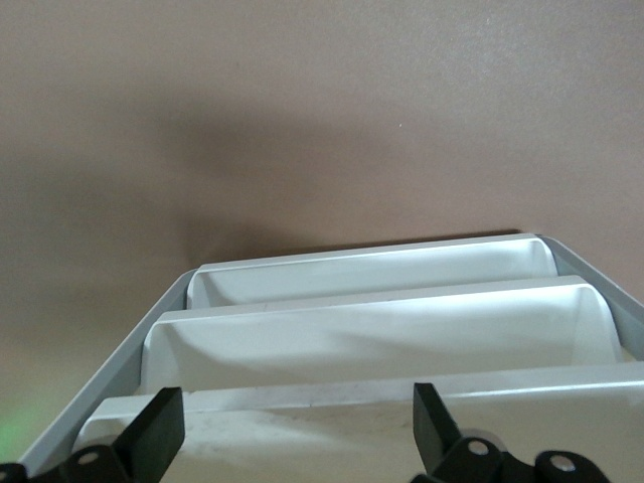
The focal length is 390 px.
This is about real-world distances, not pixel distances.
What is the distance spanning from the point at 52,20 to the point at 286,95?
15.4 centimetres

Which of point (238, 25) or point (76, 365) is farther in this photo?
point (76, 365)

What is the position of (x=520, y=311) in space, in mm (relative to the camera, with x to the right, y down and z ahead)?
(108, 36, 214)

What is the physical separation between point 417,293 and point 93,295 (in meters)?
0.273

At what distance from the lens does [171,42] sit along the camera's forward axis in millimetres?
248

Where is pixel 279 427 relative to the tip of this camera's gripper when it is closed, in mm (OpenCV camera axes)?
(-9, 16, 2)

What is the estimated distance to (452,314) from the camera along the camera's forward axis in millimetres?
218

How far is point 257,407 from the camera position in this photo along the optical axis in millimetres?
163

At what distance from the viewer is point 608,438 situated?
0.154 metres

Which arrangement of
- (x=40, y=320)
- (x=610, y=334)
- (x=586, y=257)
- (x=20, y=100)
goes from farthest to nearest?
1. (x=40, y=320)
2. (x=586, y=257)
3. (x=20, y=100)
4. (x=610, y=334)

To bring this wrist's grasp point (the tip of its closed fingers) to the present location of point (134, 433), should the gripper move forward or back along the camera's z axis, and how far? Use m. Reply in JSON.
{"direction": "back", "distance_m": 0.048}

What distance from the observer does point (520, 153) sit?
266 mm

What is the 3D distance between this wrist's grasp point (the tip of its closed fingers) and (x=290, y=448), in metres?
0.029

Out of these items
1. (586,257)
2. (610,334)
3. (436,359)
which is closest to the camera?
(610,334)

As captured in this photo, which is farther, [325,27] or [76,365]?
[76,365]

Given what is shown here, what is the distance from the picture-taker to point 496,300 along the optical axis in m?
0.213

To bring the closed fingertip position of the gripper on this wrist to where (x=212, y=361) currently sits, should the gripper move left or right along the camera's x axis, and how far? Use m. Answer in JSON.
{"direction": "left", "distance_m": 0.059}

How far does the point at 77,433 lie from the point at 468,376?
0.172 metres

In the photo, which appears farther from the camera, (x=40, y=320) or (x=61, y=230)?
(x=40, y=320)

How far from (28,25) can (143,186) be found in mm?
118

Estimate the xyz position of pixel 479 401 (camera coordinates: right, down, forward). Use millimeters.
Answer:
(60, 61, 152)

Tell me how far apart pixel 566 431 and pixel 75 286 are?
354 mm

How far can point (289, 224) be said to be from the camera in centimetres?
29.6

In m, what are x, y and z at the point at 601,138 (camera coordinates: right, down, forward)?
(0.186, -0.072, 0.260)

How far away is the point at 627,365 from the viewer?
15.2 cm

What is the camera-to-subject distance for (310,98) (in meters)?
0.258

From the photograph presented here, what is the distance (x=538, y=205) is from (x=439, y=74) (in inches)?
4.69
